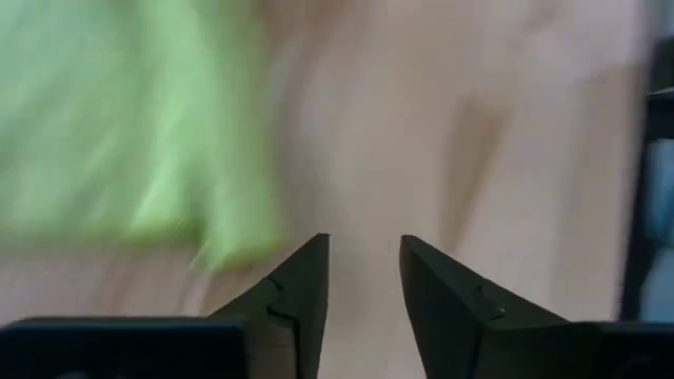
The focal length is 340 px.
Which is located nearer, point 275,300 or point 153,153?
point 275,300

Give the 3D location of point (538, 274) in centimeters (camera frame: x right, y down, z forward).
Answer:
(10.7, 4.4, 18.2)

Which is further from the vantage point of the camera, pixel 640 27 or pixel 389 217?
pixel 640 27

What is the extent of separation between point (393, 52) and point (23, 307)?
0.622ft

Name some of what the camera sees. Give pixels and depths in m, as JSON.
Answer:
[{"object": "towel blurred", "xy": [137, 137], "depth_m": 0.138}]

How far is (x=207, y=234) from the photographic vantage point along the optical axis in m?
0.141

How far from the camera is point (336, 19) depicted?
0.169 meters

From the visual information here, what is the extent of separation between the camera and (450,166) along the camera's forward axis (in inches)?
6.94

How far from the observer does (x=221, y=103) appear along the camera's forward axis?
0.149 meters

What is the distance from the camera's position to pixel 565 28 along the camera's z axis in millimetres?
211

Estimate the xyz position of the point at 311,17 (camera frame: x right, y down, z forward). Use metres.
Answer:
(-0.014, -0.086, 0.166)

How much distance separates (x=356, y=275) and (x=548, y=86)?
0.527 feet

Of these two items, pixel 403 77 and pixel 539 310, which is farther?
pixel 403 77

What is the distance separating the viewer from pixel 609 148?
0.684ft

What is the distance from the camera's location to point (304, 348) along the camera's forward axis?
2.56 inches

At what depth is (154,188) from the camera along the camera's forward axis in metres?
0.138

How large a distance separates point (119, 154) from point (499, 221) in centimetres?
18.1

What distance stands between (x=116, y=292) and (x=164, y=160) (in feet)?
0.178
